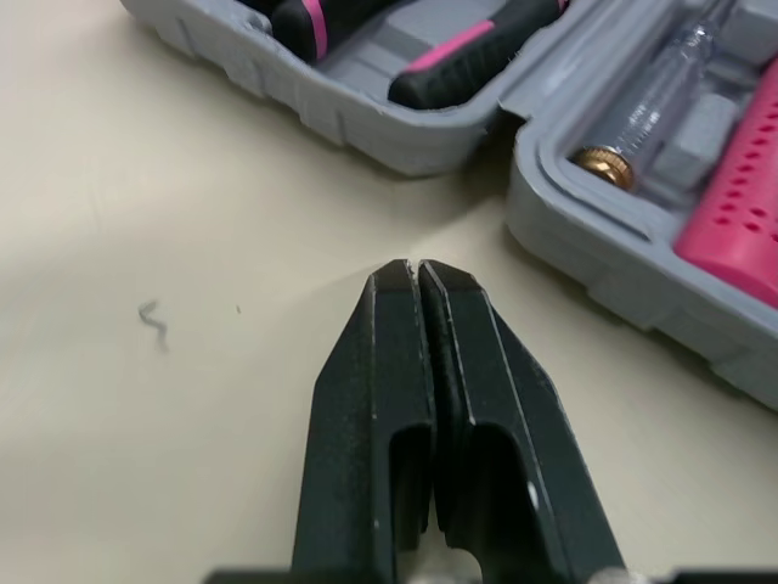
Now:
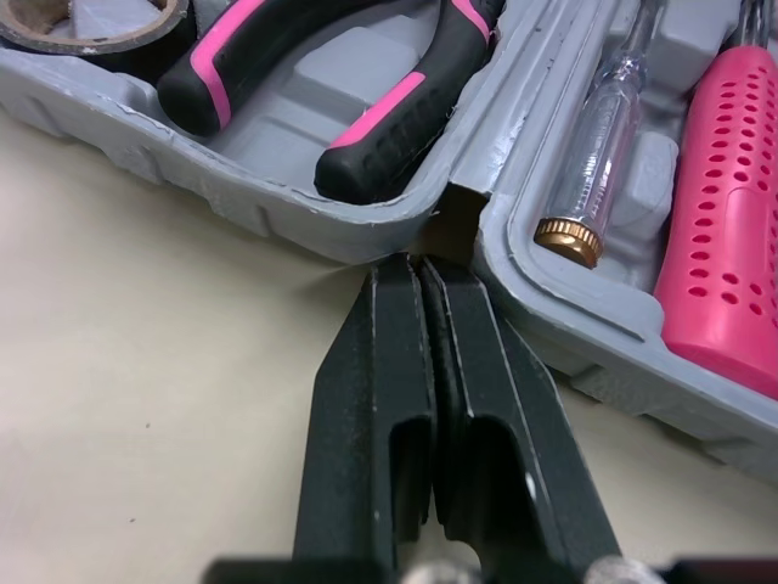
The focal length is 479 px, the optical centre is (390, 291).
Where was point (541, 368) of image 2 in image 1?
on the gripper
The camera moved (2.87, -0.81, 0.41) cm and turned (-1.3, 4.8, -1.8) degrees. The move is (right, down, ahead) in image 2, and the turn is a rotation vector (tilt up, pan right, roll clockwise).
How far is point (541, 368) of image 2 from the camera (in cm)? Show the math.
Same point in image 1: it moves with the camera, so can't triangulate
Depth ~ 6.4 cm
